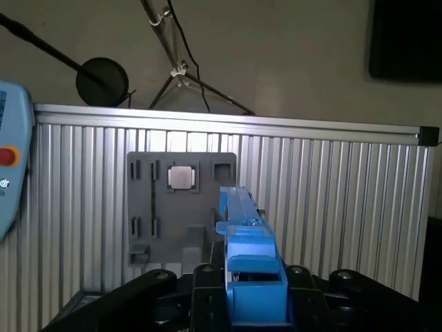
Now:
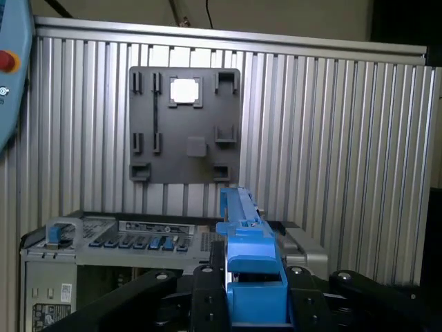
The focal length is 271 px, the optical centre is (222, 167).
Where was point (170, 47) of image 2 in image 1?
[166, 131]
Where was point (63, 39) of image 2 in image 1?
[62, 126]
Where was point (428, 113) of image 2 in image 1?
[421, 191]
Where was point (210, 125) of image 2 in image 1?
[207, 208]
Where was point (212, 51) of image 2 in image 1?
[208, 135]
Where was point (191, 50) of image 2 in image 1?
[188, 134]
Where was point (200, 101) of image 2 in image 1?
[197, 186]
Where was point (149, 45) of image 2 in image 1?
[146, 130]
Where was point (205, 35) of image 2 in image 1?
[201, 119]
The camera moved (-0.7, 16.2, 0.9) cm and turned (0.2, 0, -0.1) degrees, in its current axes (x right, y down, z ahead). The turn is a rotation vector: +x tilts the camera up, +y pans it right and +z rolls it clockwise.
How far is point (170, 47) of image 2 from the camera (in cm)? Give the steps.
Same point in image 1: (166, 131)
Lens distortion: small
Corrected for the turn = (166, 131) rotated by (-0.2, 0, 0.1) degrees = (166, 132)
Disparity in y = 132 - 47 = 85 px
Pixels from centre = 132 - 167 = -35 px
Depth = (focal length · move down - pixels from centre · move ahead) / disparity = (271 · 16.2 - (-35) · 0.9) / 85 = (4390.2 - (-31.5)) / 85 = 4421.7 / 85 = 52.0 cm
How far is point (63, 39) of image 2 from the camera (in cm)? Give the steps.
Same point in image 1: (62, 126)
Lens distortion: small
Corrected for the turn = (62, 126) rotated by (-0.2, 0, 0.1) degrees = (62, 127)
Disparity in y = 127 - 39 = 88 px
Pixels from centre = 127 - 167 = -40 px
Depth = (focal length · move down - pixels from centre · move ahead) / disparity = (271 · 16.2 - (-40) · 0.9) / 88 = (4390.2 - (-36)) / 88 = 4426.2 / 88 = 50.3 cm
